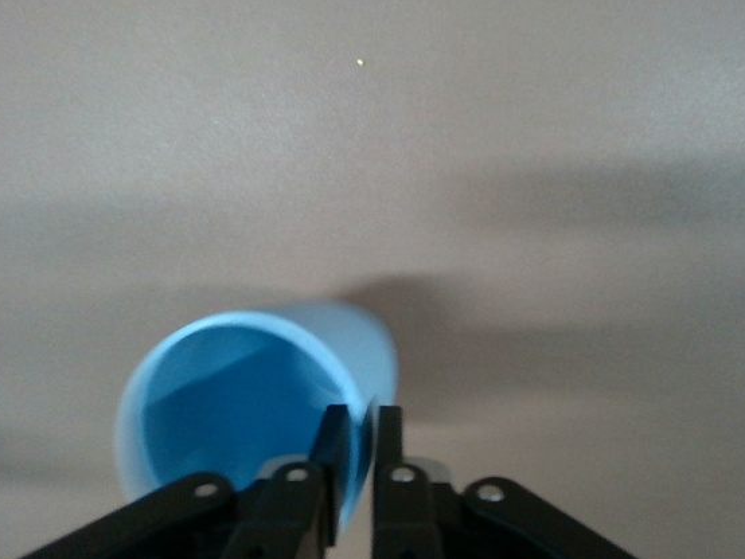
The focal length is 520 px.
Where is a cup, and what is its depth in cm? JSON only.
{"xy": [231, 395], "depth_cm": 20.2}
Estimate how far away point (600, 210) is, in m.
0.243
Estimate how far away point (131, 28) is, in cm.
24.6
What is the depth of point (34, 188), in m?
0.264
